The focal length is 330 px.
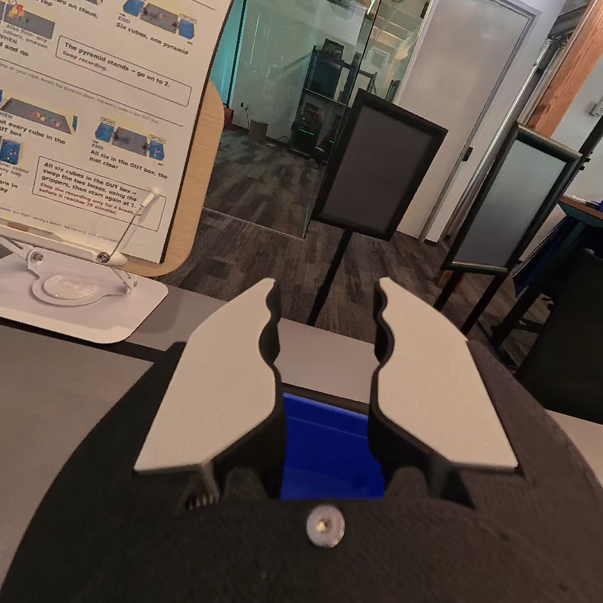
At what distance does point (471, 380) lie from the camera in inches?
3.04

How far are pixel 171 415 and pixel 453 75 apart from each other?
166.33 inches

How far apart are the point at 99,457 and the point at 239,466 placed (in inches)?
1.06

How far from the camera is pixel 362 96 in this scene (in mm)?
686

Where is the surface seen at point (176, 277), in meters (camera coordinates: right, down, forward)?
(-0.691, -0.137, 1.899)

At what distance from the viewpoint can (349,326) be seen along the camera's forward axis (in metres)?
1.98

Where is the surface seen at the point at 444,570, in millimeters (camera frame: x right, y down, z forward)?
(20, 38, 44)

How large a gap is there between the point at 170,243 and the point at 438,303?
71.1cm

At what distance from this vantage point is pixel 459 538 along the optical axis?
0.05 m

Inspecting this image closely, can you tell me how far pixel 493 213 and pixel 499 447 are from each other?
0.76 m

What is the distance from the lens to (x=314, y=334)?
60.5cm

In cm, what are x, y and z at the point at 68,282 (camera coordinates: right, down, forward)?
(-34.0, -2.8, 51.5)

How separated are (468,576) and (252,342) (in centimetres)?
6.9

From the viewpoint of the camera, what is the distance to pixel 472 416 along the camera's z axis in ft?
0.23

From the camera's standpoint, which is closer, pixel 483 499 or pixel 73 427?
pixel 483 499

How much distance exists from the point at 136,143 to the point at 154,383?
367 millimetres

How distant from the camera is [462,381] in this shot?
77 millimetres

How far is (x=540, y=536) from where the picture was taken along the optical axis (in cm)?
4.9

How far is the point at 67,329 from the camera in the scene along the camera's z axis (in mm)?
454
